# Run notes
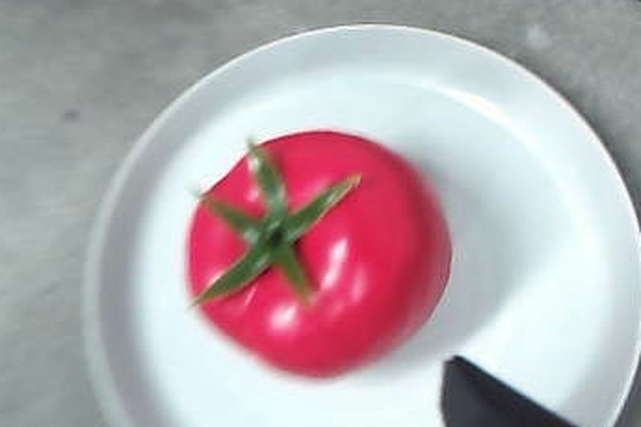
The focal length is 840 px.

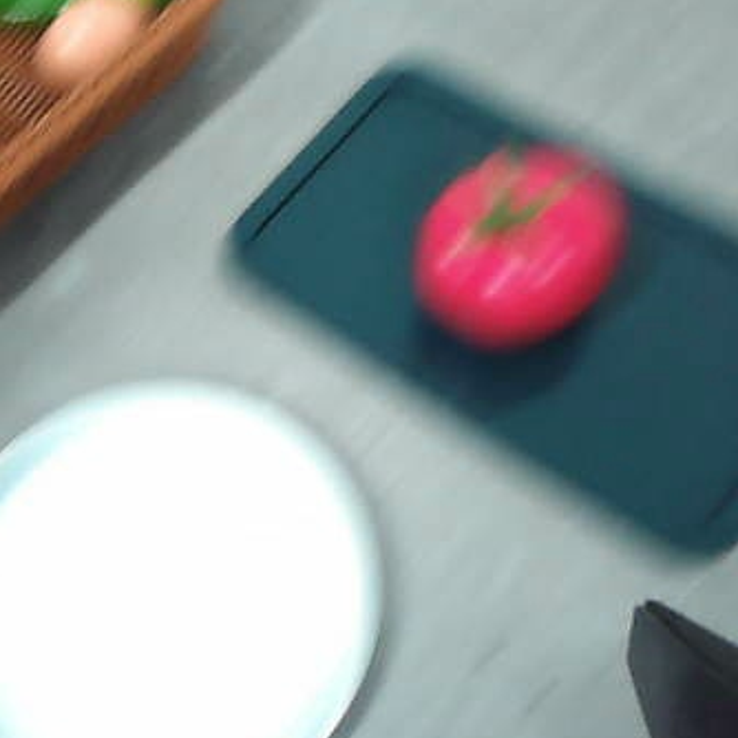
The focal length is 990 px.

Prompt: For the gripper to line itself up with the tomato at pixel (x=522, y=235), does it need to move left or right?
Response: Right.

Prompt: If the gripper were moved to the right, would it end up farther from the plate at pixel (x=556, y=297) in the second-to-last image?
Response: Nope.

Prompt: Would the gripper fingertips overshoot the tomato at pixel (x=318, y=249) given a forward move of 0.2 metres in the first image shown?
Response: Yep.

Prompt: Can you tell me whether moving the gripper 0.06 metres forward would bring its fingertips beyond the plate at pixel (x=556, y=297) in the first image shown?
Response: Nope.

